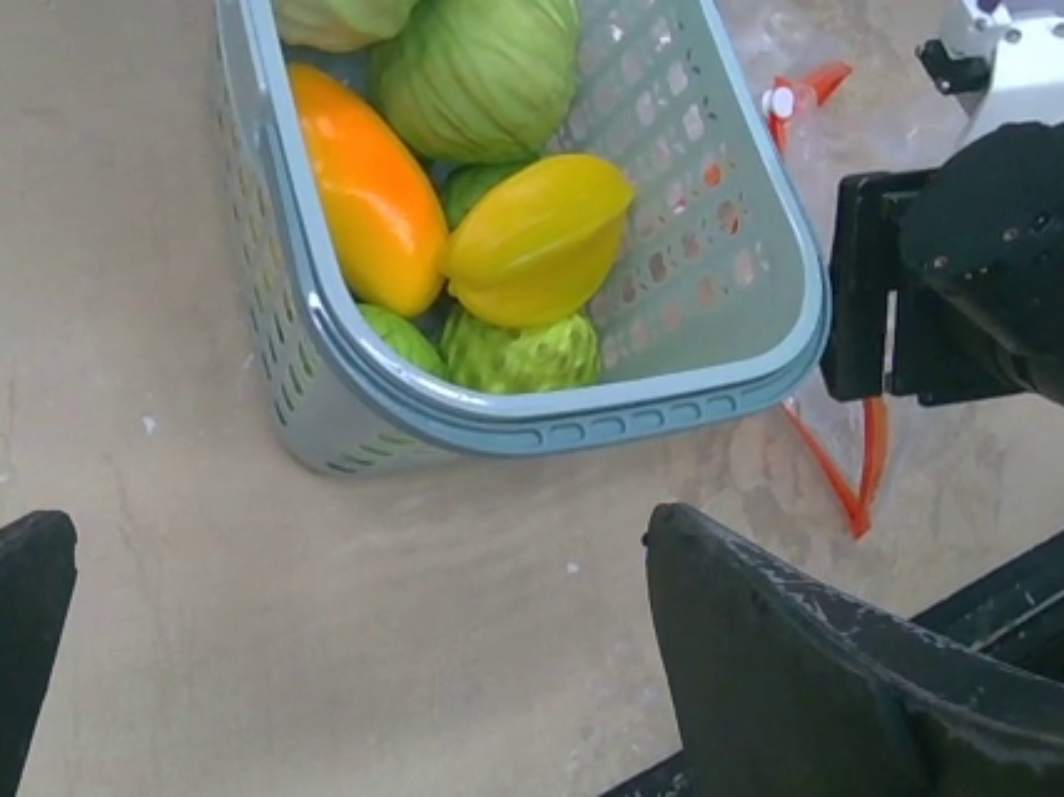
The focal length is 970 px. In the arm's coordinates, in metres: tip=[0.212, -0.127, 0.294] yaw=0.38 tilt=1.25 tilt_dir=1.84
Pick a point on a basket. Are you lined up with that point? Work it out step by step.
Basket: at (711, 315)
Going straight down, the gripper lands at: (163, 676)
Offset right in the picture ≈ 0.196 m
Offset up in the picture ≈ 0.138 m
Picture right, in the arm's axes = (cos(yaw), sin(yaw)) = (cos(0.38), sin(0.38)) = (0.929, 0.371)
Picture up, in the arm's axes = (-sin(yaw), cos(yaw)) = (-0.371, 0.929)
Move = offset right × picture right + offset up × picture up = 0.196 × (0.929, 0.371) + 0.138 × (-0.371, 0.929) = (0.131, 0.201) m
Goal = tip + move = (0.212, -0.127) + (0.131, 0.201) = (0.343, 0.074) m
Distance to move = √(0.131² + 0.201²) = 0.240 m
Lined up (within 0.02 m)? 0.240 ≥ 0.02, so no
